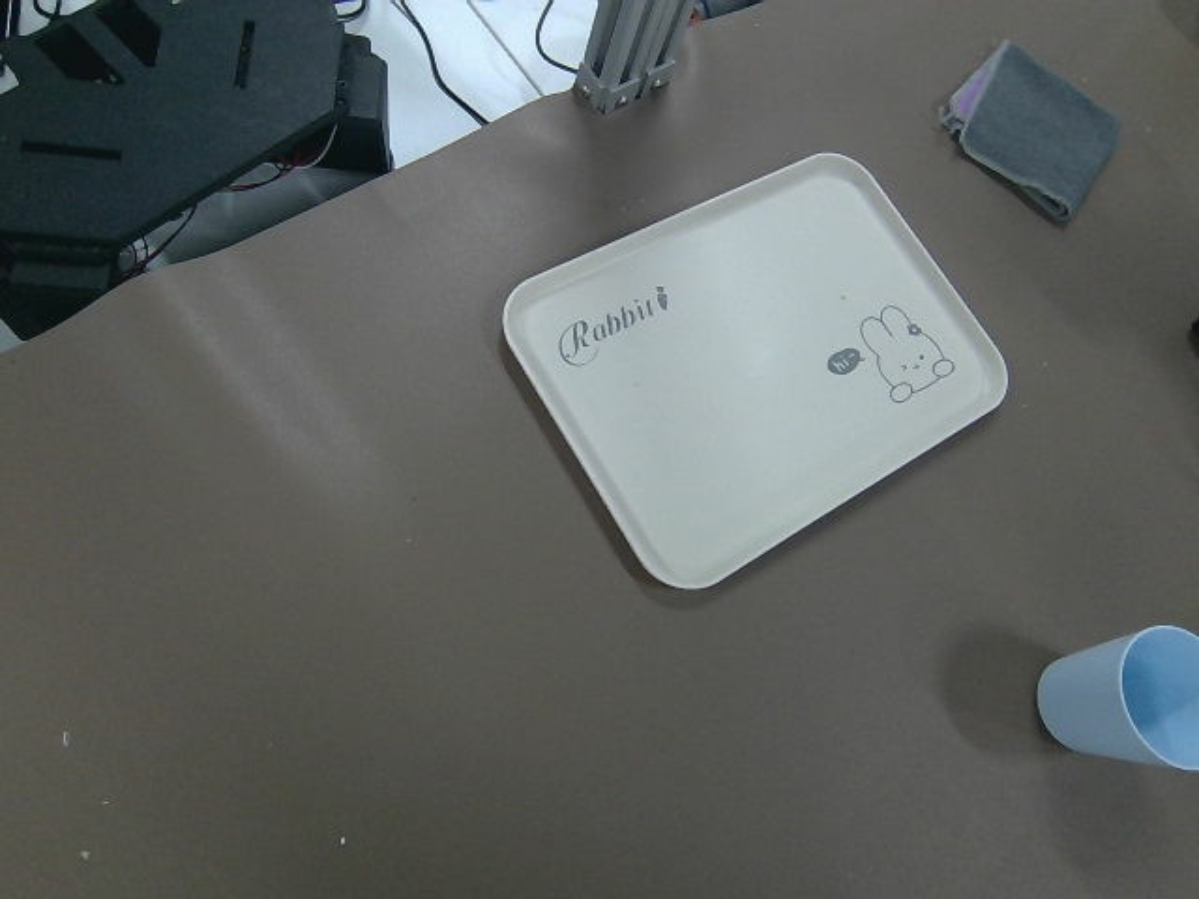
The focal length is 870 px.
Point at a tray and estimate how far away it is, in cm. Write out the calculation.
Position in the image: (739, 364)
Edges: (670, 217), (845, 499)
Size in the image = √((845 - 670)² + (499 - 217)²) = 332 px
True size ≈ 22.3 cm
Distance = focal length × true size / size in the image = 870 × 22.3 / 332 = 58.4 cm
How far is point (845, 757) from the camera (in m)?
0.503
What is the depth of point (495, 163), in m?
0.582
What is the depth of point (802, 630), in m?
0.523
